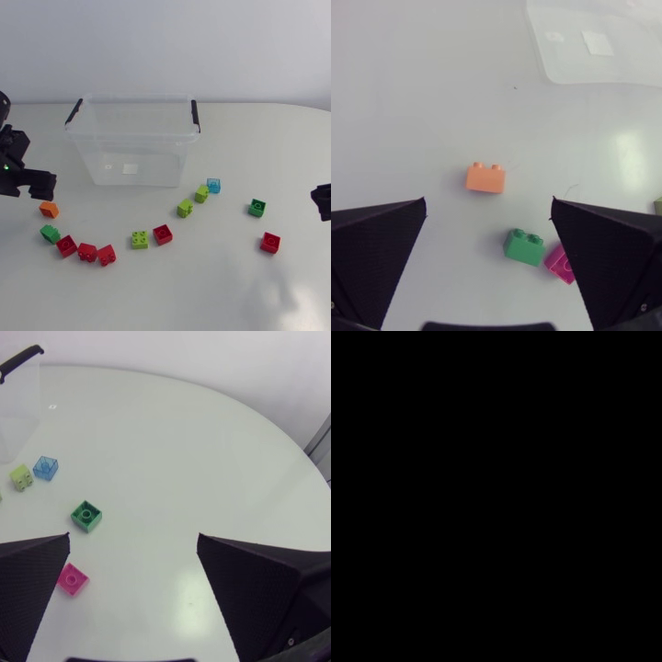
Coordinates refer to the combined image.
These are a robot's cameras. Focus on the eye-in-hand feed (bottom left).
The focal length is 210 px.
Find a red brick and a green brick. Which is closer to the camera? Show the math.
Red brick: at (72, 578), depth ≈ 23.0 cm
Green brick: at (86, 515), depth ≈ 28.8 cm
Comparison: 23.0 < 28.8
Closer: red brick
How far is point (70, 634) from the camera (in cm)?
20.1
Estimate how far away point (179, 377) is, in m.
0.624
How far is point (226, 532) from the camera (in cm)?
31.1
